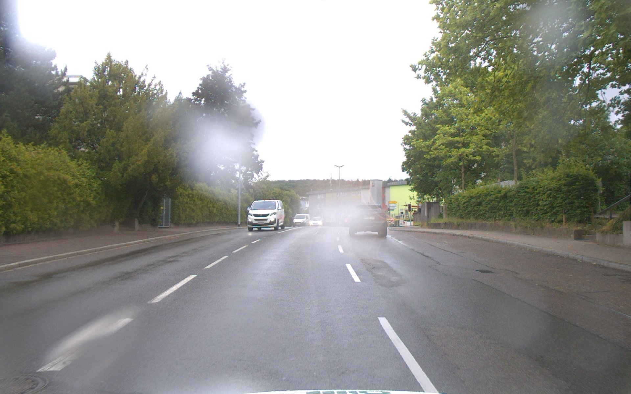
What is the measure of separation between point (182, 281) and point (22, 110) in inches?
742

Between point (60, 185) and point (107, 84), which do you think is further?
point (107, 84)

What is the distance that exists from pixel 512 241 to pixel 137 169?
1603cm

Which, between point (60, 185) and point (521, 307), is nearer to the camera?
point (521, 307)

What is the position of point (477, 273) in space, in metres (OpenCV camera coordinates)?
(3.49, 1.70, 11.84)

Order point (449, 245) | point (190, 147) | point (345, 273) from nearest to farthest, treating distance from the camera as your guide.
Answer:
point (345, 273) → point (449, 245) → point (190, 147)

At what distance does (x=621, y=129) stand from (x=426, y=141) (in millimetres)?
21587

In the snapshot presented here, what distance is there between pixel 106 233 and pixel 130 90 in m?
6.72

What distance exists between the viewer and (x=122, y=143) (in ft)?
80.5

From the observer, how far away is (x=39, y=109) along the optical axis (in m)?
23.7

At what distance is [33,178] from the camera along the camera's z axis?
18372 mm

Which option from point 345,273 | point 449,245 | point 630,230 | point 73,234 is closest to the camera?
point 345,273

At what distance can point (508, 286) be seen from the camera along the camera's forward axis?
9975mm

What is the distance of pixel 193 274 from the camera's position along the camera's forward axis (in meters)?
10.7

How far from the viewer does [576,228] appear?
1936 centimetres

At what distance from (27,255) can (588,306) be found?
1337 cm

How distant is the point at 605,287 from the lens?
382 inches

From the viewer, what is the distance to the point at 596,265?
13.1m

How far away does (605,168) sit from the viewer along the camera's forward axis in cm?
3688

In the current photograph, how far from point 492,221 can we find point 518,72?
1270 centimetres

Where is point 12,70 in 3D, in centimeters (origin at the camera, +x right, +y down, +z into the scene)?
(-1281, -489, 2204)

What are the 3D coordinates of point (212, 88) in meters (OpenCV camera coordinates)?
(-10.44, -9.73, 51.43)

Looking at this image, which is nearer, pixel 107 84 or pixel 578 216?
pixel 578 216
